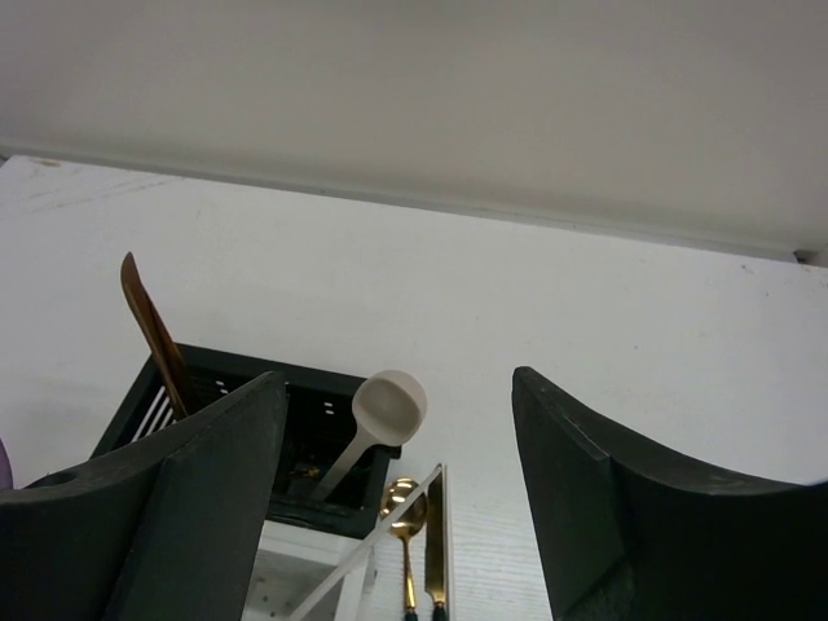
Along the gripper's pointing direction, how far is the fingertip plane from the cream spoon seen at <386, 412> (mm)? Still 79 mm.
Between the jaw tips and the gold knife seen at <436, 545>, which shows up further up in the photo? In the photo, the jaw tips appear further up.
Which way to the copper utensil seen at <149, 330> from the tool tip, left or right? Left, that's it.
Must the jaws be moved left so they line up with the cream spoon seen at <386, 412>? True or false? True.
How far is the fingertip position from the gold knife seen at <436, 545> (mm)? 319 mm, roughly.
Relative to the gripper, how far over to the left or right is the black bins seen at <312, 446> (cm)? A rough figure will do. Probably 8 cm left.
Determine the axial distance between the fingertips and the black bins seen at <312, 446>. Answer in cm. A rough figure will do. Around 11 cm to go.
